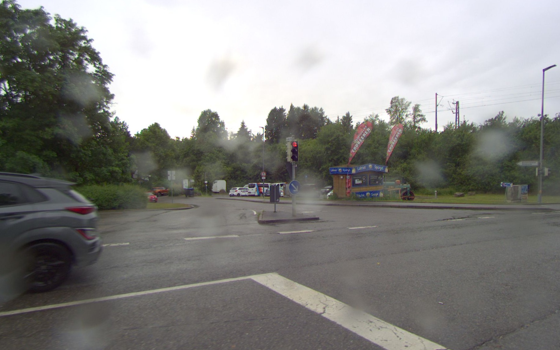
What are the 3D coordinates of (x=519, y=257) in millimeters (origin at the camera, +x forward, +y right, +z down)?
(6634, 4845, 1617)

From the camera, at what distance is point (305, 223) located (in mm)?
10961

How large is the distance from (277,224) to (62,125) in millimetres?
16292

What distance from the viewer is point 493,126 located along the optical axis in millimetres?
44842

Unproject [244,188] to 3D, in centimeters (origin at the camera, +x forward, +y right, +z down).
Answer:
(4596, -507, 191)

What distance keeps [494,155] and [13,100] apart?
48.8m

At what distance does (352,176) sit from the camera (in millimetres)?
26322

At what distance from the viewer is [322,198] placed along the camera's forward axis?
23.9 m

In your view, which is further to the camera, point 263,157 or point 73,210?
point 263,157

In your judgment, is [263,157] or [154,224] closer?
[154,224]

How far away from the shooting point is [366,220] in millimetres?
12483

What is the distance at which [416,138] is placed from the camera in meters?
52.1

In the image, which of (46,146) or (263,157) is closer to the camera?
(46,146)

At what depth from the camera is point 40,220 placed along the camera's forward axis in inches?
162

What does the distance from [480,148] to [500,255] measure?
45.5m

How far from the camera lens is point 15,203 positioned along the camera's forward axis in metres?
4.06

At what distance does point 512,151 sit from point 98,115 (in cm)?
4667

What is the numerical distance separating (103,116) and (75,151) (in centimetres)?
311

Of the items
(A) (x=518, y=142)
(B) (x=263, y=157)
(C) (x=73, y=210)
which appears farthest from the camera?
(B) (x=263, y=157)

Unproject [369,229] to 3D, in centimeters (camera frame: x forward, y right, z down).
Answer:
(1005, 277, 162)

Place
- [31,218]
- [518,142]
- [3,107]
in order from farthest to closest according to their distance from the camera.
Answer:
[518,142]
[3,107]
[31,218]

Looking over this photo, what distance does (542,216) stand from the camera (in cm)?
1521

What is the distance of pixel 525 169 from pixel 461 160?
23.0ft
